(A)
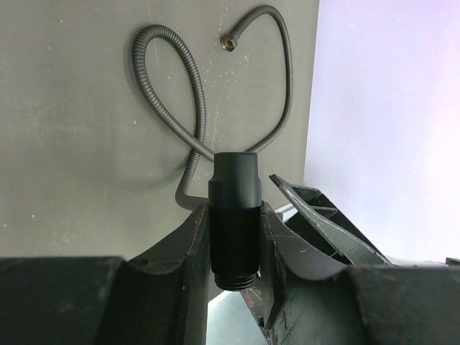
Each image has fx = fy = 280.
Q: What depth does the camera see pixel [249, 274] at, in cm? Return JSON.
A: {"estimate_cm": 12.8}
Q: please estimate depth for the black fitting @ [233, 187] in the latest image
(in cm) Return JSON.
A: {"estimate_cm": 12.4}
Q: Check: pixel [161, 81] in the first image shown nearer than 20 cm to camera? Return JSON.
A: {"estimate": false}
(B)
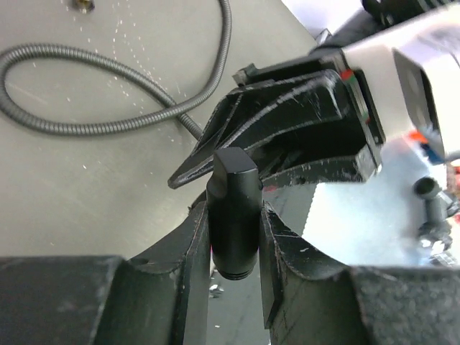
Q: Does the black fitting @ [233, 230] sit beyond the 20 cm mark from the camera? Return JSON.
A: {"estimate": false}
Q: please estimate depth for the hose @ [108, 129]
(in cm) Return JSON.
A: {"estimate_cm": 32.1}
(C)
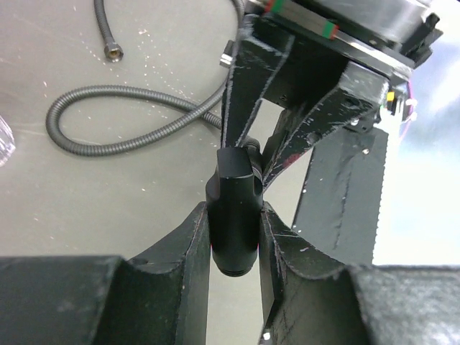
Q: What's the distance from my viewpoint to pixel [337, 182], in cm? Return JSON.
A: {"estimate_cm": 40.3}
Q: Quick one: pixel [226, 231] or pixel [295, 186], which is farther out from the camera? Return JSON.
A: {"estimate": "pixel [295, 186]"}
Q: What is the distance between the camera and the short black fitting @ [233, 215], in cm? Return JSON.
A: {"estimate_cm": 11.7}
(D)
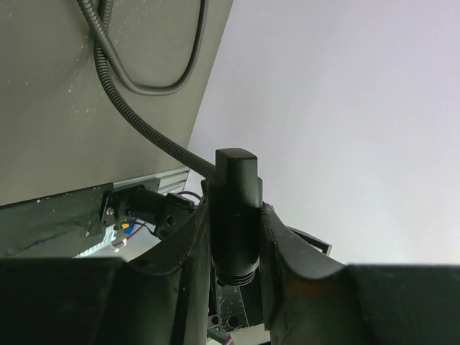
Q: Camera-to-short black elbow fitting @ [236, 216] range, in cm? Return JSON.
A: {"estimate_cm": 12.4}
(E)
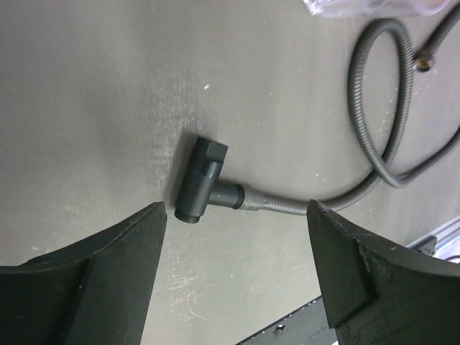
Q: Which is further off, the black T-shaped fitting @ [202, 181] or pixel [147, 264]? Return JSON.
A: {"estimate": "black T-shaped fitting @ [202, 181]"}
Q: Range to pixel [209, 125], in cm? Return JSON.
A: {"estimate_cm": 22.0}
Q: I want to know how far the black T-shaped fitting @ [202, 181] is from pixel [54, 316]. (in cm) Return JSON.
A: {"estimate_cm": 14.7}
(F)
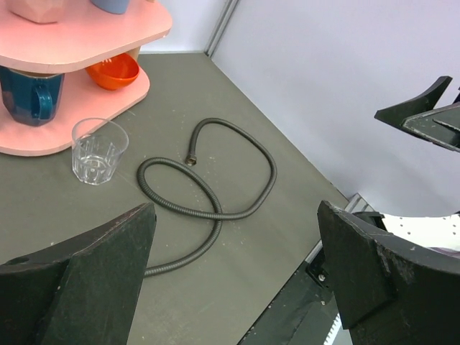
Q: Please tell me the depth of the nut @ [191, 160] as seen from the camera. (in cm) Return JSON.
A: {"estimate_cm": 61.8}
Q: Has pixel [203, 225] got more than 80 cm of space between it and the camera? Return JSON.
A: {"estimate": false}
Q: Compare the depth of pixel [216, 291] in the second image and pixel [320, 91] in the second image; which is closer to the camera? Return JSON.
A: {"estimate": "pixel [320, 91] in the second image"}
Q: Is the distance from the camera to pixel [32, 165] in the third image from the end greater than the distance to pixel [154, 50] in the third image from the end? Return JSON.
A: {"estimate": false}
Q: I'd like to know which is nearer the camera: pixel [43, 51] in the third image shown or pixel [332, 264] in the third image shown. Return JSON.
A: {"estimate": "pixel [332, 264] in the third image shown"}
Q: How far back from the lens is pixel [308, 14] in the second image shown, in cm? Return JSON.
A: {"estimate_cm": 66.3}
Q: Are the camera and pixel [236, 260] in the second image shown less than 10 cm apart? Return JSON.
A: {"estimate": false}
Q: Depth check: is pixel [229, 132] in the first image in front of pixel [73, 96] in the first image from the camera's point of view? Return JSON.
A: {"estimate": false}
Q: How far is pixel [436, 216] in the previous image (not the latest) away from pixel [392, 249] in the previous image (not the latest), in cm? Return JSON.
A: {"estimate_cm": 63.4}
